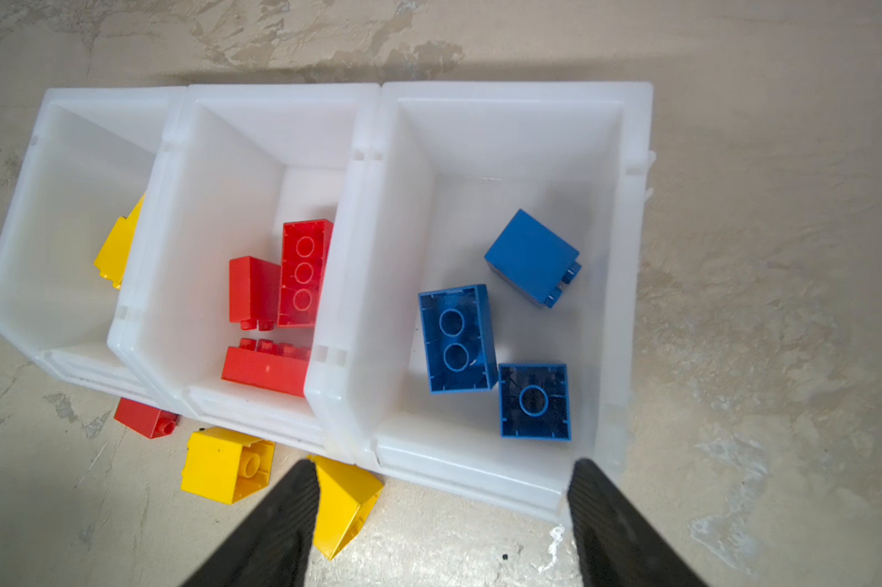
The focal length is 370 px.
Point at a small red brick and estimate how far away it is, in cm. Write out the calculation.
Location: (145, 417)
Edges: (116, 411), (174, 430)
Size in the image = √((174 − 116)² + (430 − 411)²) = 61 px
True size ≈ 4.3 cm
Depth = focal length × true size / size in the image = 370 × 4.3 / 61 = 26.1 cm
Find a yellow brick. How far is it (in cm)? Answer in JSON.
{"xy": [119, 247], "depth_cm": 27.0}
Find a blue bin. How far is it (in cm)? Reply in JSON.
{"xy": [516, 93], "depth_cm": 16.2}
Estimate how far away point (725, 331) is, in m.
0.198
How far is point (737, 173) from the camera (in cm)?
20.9
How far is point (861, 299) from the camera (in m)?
0.186
